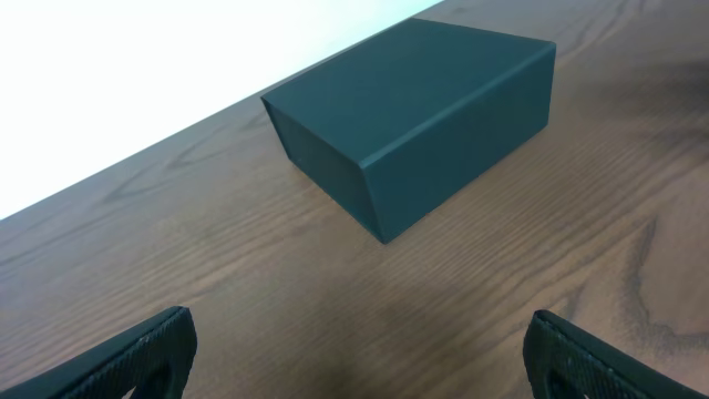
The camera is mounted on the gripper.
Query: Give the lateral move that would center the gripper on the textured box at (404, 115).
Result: Compared with the fingertips, the textured box at (404, 115) sits off to the side by 35 mm to the right.
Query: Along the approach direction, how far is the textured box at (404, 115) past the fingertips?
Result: To be level with the textured box at (404, 115), the gripper must still advance 193 mm.
